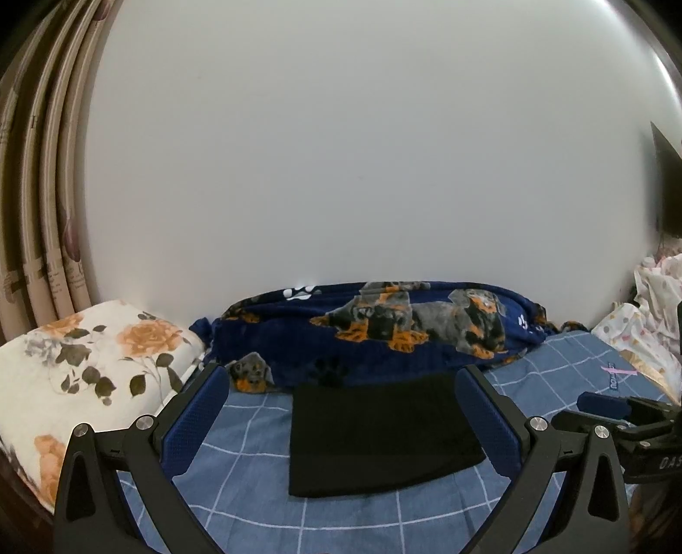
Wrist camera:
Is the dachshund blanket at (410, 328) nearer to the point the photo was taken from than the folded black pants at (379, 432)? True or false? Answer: False.
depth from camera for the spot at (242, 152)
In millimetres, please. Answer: Somewhere near 553 millimetres.
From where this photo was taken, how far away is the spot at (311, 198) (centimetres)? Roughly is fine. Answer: About 59 centimetres from the camera.
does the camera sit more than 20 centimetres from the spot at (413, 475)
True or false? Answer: True.
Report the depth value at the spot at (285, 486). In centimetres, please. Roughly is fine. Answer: Looks like 28 centimetres.
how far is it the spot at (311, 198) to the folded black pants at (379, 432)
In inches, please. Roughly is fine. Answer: 19 inches or so.
